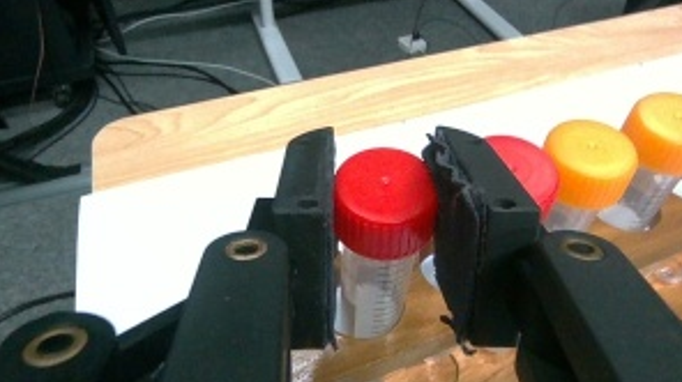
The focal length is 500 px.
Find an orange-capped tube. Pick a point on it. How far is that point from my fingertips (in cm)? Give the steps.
Where the fingertips would meet: at (379, 188), depth ~ 11.4 cm
Orange-capped tube: at (593, 153), depth ~ 11.6 cm
Ahead = object depth - fingertip depth = 11.6 - 11.4 = 0.2 cm
Right of the fingertips ~ 5.0 cm
Down from the fingertips ~ -0.8 cm
Total distance = sqrt(ahead**2 + right**2 + down**2) = sqrt(0.2**2 + 5.0**2 + (-0.8)**2) = 5.1 cm
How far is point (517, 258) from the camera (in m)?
0.074
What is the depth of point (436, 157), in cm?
8.9
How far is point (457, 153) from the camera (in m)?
0.086
